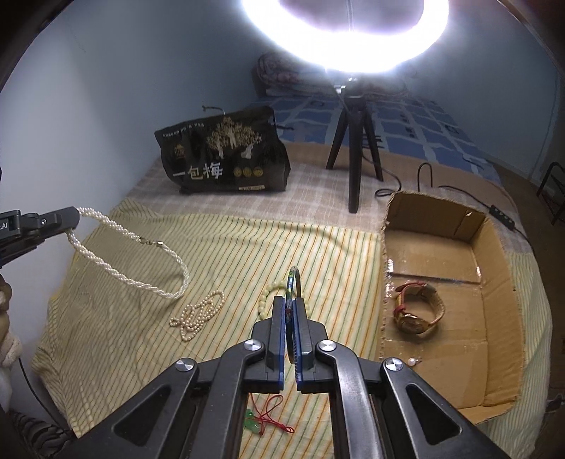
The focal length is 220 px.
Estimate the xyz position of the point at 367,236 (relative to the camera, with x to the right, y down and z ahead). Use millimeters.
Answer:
(114, -12, 285)

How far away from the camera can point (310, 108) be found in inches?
28.30

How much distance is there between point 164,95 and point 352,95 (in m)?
0.564

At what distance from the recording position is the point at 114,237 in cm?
34.9

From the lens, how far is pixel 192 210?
36.8 cm

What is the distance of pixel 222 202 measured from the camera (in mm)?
370

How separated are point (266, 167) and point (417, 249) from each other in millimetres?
258

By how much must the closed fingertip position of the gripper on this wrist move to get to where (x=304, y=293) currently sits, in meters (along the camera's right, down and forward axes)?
(0.022, 0.019, 0.118)

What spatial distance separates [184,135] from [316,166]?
0.259 meters

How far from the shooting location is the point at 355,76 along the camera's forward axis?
221 mm

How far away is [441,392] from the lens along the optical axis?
0.458 feet

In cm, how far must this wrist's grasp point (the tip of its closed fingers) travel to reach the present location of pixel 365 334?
12.7

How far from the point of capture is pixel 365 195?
34.7 centimetres

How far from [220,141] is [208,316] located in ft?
0.874

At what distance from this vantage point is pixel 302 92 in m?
0.855

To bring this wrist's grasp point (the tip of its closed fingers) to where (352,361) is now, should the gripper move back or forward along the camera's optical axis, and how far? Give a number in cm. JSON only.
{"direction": "back", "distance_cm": 6.2}

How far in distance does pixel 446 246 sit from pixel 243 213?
31.8cm

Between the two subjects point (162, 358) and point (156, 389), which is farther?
point (162, 358)

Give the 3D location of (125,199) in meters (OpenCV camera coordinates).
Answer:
(-0.384, -0.110, 0.412)

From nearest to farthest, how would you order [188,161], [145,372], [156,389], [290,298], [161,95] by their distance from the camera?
[156,389]
[290,298]
[145,372]
[188,161]
[161,95]

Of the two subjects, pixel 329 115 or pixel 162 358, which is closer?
pixel 162 358

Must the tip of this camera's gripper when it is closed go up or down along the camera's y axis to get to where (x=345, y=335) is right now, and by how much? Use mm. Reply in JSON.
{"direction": "down", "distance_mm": 58}

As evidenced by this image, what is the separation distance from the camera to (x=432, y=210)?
0.795 ft

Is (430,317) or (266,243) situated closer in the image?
(430,317)

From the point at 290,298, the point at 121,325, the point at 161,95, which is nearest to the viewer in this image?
the point at 290,298

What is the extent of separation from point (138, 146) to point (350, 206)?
1.843 ft

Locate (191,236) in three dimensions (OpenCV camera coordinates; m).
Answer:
(-0.145, -0.014, 0.320)
